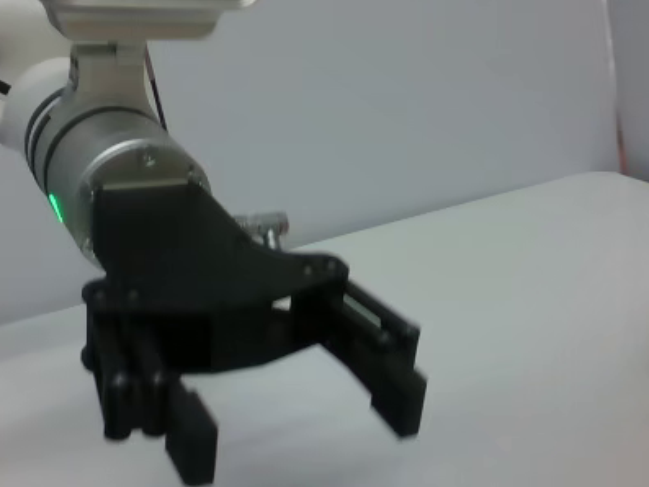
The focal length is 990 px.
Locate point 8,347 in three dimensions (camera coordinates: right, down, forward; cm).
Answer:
(-23.8, 7.8, 75.1)

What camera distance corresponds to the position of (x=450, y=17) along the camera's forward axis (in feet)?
2.772

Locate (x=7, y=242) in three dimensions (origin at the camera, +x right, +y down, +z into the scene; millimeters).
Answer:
(-261, -1, 815)

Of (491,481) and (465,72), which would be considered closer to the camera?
(491,481)

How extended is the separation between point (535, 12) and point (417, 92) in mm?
123

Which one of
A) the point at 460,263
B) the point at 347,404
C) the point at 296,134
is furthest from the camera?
the point at 296,134

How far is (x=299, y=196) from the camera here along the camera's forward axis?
2.827 ft

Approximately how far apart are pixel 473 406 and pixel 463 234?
300mm

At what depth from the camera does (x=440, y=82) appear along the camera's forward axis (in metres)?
0.860

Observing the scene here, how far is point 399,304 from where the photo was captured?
2.258 feet

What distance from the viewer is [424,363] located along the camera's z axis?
0.591 meters

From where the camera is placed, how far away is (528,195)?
884 millimetres

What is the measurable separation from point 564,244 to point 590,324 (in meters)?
0.152

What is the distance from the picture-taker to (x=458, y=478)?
464 millimetres

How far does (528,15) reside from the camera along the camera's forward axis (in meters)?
0.860

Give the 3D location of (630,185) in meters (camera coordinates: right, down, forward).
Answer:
(0.262, -0.050, 0.855)

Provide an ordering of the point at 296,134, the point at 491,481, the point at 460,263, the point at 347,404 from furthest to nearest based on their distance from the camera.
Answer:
the point at 296,134 > the point at 460,263 > the point at 347,404 > the point at 491,481

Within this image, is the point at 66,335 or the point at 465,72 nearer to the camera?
the point at 66,335

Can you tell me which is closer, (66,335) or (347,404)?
(347,404)

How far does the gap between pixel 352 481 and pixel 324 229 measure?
41.6 centimetres

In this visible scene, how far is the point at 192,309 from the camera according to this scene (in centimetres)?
29.7

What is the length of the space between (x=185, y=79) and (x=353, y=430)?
391mm

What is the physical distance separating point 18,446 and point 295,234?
35.0 cm
